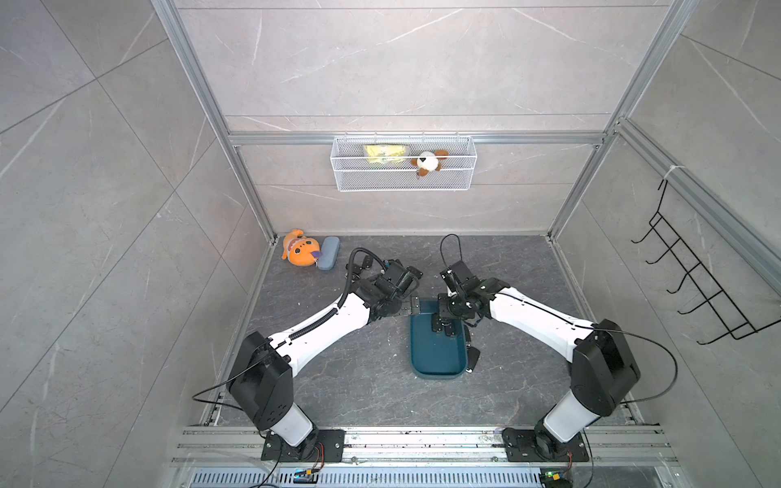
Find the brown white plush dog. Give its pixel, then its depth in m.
(426, 162), 0.872 m
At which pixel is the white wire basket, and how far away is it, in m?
(423, 163), 0.873 m
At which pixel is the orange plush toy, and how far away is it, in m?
(299, 249), 1.070 m
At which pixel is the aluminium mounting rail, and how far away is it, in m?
(611, 447), 0.763 m
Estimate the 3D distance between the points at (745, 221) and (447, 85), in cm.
73.0
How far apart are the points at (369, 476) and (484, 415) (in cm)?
33.1
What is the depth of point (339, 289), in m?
1.07
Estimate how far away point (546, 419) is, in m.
0.64
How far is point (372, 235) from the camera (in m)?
1.24
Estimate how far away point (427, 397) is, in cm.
83.1
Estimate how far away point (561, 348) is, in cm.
50.0
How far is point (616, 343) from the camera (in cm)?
46.3
